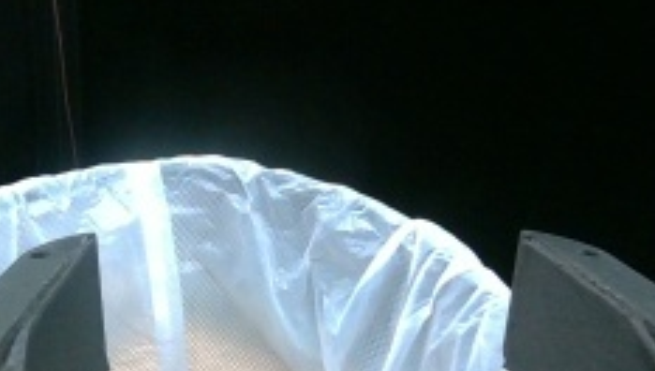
Prompt: camera to the bag at [271, 262] distance pls
Use mm. Return JSON.
Response: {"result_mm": 316}

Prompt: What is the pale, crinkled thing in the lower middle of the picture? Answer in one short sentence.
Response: It is a thin white plastic bag lining a container.

Prompt: Tell me the distance between the camera and the spot at pixel [127, 313]. Use mm. Return JSON.
Response: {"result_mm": 308}

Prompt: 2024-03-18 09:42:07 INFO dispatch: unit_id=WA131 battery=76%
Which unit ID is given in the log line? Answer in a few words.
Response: Unit WA131

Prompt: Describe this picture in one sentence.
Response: Two dark grey gripper jaws sit in front of a round, mesh-sided container lined with a thin white plastic bag, against a nearly black background.

Prompt: The spot at pixel [113, 195] vs the spot at pixel [560, 217], which is nearer the lens? Return JSON.
Response: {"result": "spot at pixel [113, 195]"}

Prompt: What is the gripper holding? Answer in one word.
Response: Nothing

Prompt: What's the range from the camera to the spot at pixel [425, 296]? Use mm. Return JSON.
Response: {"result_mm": 271}

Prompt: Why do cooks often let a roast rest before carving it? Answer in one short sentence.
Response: Resting helps the meat keep more of its juices when it is cut.

